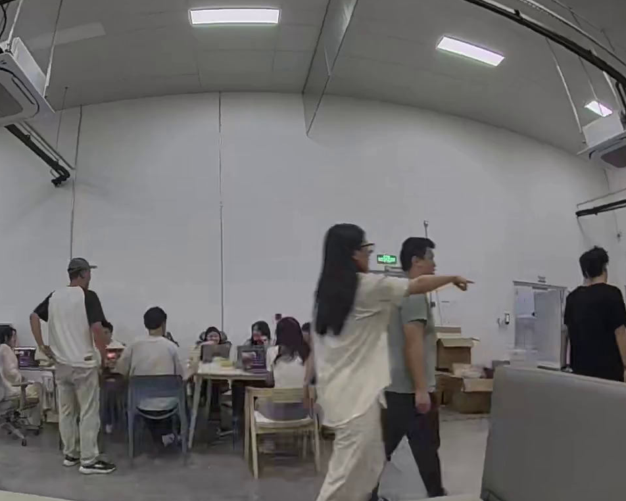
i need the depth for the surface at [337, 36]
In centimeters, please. Approximately 455.9 cm.
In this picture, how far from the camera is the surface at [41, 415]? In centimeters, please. Somewhere near 291.1 cm.
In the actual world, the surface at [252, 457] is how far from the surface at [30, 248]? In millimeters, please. About 5479 mm.
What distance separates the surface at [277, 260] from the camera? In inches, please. Roughly 243.3 in from the viewpoint.
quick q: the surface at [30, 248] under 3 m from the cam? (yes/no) no
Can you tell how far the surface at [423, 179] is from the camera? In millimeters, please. Estimated at 7164 mm.
